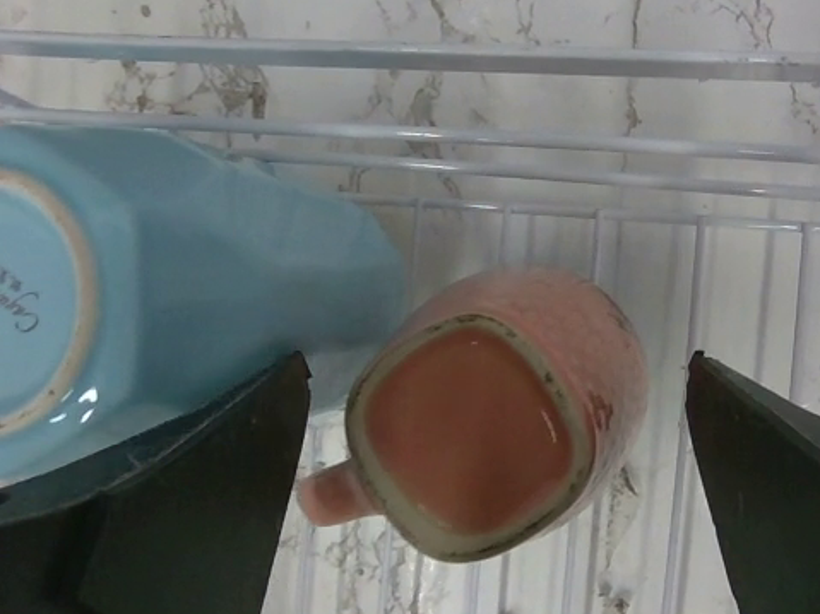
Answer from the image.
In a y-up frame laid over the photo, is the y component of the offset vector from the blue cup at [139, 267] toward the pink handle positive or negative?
Negative.
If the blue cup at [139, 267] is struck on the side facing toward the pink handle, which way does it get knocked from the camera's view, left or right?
Left.
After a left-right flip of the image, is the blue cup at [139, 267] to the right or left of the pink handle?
Right.
